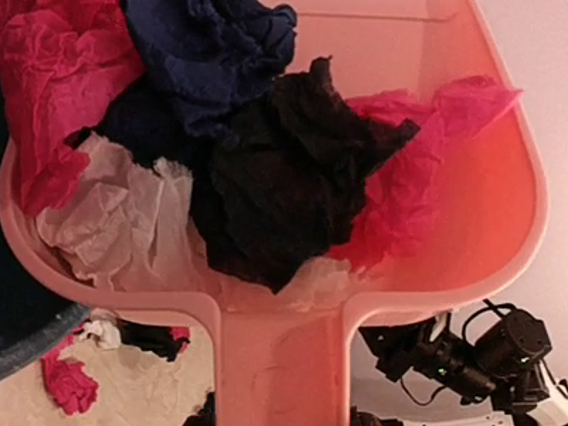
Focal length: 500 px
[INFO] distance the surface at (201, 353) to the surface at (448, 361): 30.3 cm
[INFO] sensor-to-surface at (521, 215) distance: 11.6 cm
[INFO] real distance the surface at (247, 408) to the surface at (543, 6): 94.2 cm
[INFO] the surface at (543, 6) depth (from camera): 78.1 cm
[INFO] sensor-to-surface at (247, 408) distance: 8.5 cm
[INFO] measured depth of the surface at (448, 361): 51.3 cm
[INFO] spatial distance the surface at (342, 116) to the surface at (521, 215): 5.2 cm
